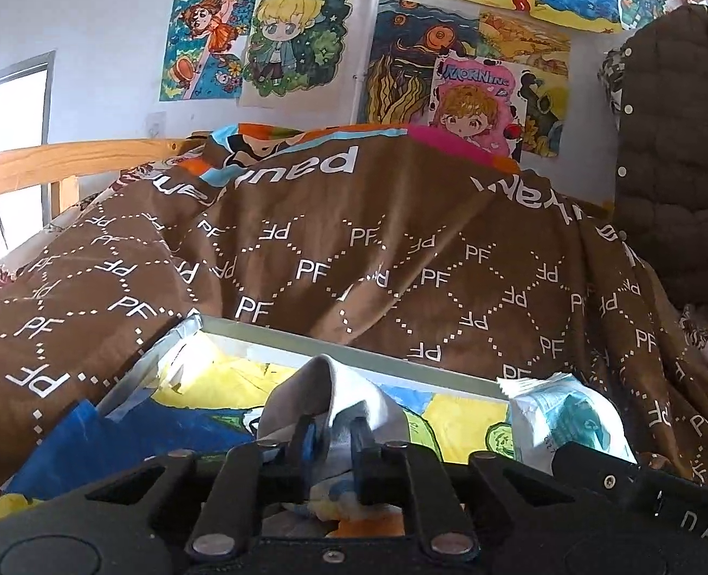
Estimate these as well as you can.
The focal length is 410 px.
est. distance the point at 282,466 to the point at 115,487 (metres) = 0.041
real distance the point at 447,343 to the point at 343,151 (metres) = 0.339
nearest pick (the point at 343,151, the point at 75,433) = point at 75,433
